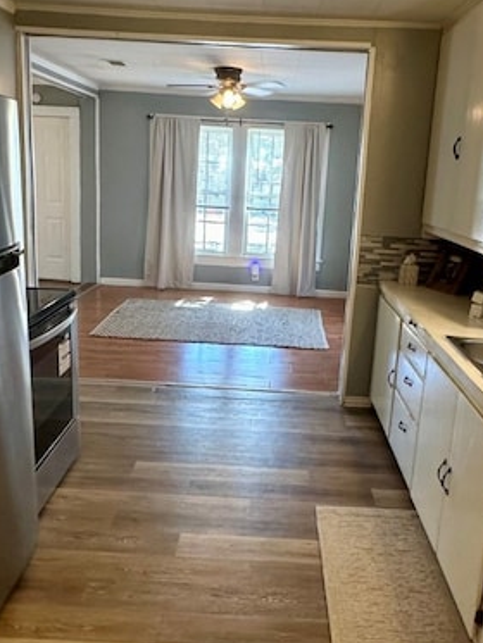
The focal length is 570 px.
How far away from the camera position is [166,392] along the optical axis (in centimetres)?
397

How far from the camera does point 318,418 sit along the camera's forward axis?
364 centimetres

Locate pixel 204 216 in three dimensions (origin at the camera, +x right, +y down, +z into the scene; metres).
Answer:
(-0.44, -1.31, 6.96)

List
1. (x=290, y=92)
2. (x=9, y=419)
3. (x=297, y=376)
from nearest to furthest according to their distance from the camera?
(x=9, y=419), (x=297, y=376), (x=290, y=92)

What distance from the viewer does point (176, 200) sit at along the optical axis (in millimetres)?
6749

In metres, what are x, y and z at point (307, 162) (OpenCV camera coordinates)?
(0.79, -1.87, 6.55)

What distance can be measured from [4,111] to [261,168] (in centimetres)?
521

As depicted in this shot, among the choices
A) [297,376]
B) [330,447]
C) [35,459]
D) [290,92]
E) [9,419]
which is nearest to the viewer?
[9,419]

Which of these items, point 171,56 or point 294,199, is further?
point 294,199

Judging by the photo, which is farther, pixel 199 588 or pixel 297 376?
pixel 297 376

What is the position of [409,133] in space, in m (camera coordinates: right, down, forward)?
(1.03, -1.16, 3.40)

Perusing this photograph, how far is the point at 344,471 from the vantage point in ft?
9.90

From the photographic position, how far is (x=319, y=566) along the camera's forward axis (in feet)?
7.56

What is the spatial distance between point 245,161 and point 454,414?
5264 mm

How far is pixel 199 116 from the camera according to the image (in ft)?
21.6

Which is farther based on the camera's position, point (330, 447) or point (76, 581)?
point (330, 447)

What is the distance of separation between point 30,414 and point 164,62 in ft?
12.4

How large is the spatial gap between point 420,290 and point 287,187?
3522 mm

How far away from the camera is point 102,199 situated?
6885 mm

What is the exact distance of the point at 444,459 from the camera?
2156 mm

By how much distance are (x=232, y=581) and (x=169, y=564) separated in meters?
0.26

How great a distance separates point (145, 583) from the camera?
2188 mm

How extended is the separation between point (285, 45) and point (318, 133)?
3288 millimetres
